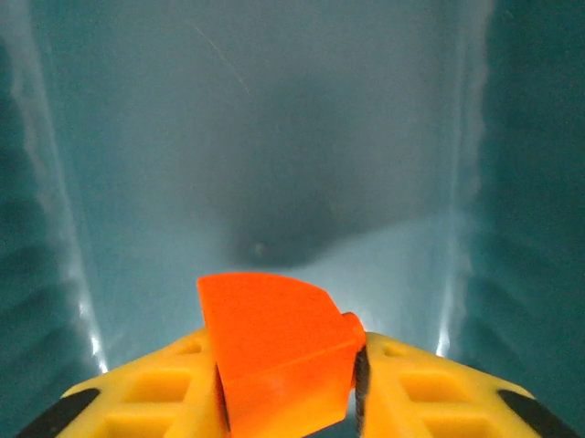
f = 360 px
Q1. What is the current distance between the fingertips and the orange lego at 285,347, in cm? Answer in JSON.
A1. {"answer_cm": 2.0}

